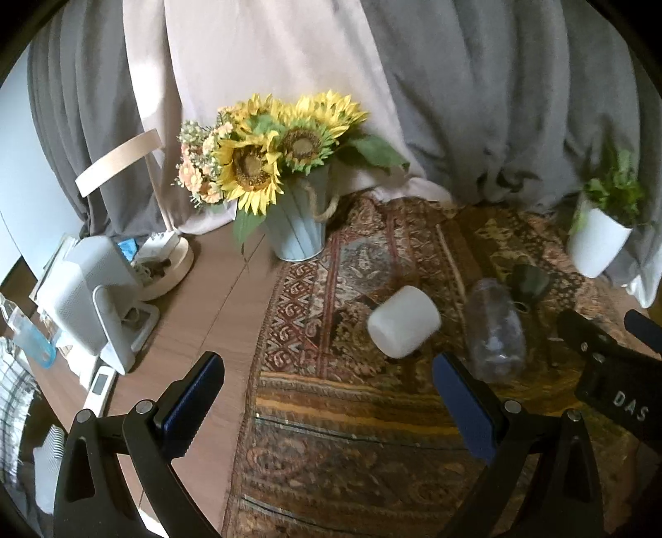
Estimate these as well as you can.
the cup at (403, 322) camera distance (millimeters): 261
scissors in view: no
